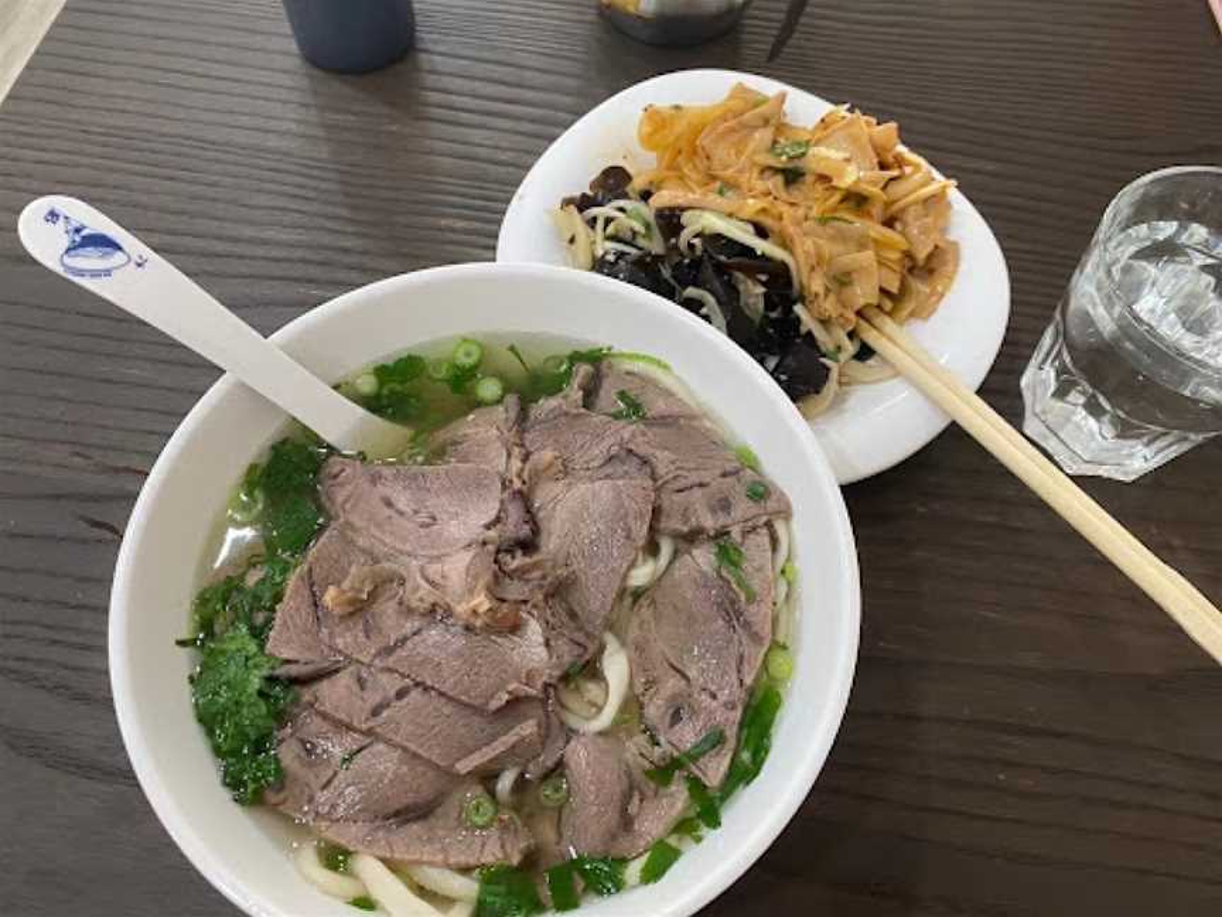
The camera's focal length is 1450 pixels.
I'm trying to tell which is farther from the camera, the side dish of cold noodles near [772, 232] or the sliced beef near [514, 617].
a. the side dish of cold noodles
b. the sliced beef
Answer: a
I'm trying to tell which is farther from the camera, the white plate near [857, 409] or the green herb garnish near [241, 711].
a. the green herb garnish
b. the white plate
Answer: b
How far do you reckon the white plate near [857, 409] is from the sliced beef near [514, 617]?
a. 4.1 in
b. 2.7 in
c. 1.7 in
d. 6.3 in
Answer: d
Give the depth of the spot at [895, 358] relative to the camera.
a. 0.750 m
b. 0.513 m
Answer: b
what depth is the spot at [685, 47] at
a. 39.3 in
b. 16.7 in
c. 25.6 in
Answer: c
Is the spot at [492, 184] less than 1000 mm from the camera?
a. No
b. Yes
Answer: b
